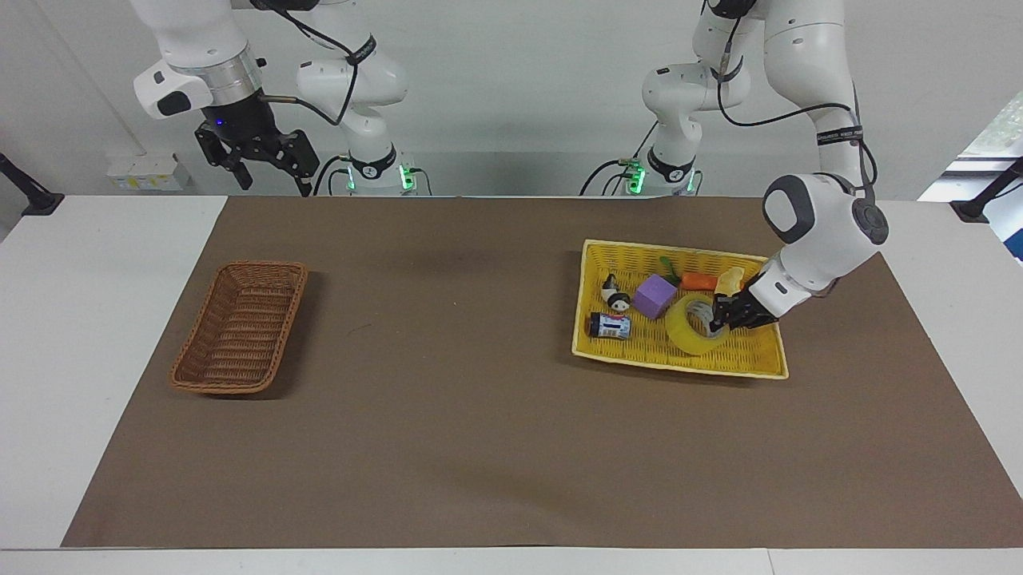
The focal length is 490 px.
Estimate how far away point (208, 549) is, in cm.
77.4
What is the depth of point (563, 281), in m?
1.096
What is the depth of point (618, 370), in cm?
96.4
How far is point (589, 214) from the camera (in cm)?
121.9
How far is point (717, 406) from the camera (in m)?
0.920
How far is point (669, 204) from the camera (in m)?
1.388
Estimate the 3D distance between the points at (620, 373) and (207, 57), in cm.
80.8
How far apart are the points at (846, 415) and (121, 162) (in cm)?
243.3
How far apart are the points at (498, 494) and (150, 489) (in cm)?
58.3
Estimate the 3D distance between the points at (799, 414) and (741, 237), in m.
0.438
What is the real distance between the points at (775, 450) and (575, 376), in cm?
37.5
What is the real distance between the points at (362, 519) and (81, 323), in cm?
74.2
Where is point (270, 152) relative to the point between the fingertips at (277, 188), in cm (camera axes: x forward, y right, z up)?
-7.4, 2.6, 3.3
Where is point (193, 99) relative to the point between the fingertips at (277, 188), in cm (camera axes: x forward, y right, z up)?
-17.7, -0.7, 6.2
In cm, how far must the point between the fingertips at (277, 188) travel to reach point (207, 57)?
22.5
